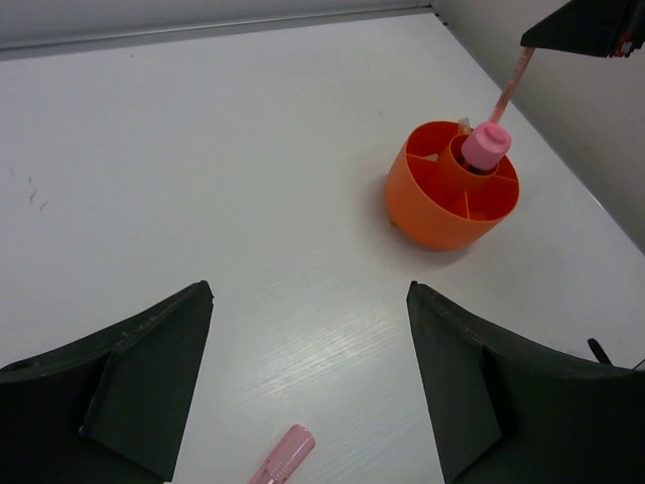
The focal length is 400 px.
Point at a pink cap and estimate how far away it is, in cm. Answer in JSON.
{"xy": [487, 145], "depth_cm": 40.9}
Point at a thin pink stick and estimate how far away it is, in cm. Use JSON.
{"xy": [527, 52], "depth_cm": 40.0}
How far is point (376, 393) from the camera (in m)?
0.410
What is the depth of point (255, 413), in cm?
37.4
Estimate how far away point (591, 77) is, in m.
0.650
